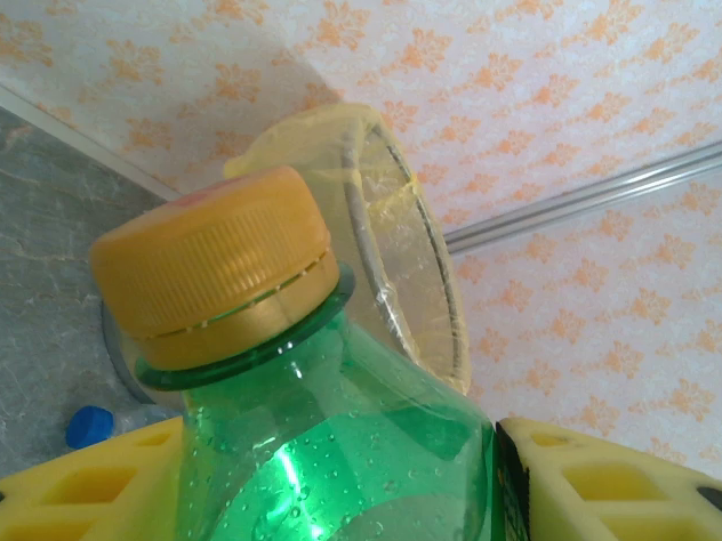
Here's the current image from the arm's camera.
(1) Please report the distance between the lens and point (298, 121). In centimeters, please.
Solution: That's 36.7 centimeters.
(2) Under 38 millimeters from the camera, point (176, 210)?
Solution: No.
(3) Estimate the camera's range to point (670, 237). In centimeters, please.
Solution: Estimated at 70.8 centimeters.
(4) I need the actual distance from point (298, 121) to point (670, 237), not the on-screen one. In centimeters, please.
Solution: Close to 64.1 centimeters.
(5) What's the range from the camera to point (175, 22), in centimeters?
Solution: 39.3 centimeters.
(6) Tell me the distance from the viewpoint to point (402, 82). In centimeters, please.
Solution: That's 49.8 centimeters.
